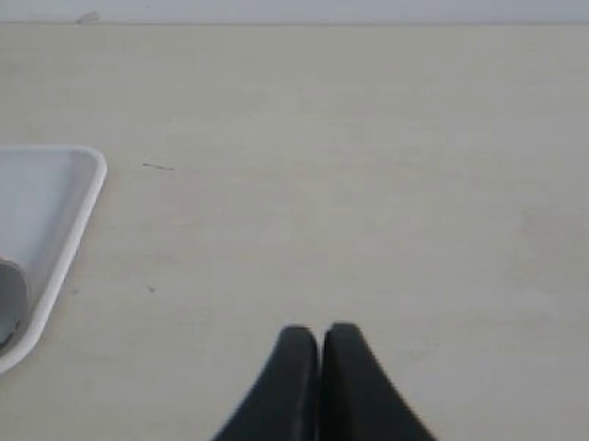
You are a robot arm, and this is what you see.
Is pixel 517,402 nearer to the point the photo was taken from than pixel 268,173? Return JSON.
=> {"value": true}
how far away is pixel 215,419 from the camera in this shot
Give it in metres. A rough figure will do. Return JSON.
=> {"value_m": 0.32}
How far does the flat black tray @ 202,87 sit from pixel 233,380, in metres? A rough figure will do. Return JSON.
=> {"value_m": null}
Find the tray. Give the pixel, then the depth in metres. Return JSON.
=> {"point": [9, 195], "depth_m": 0.45}
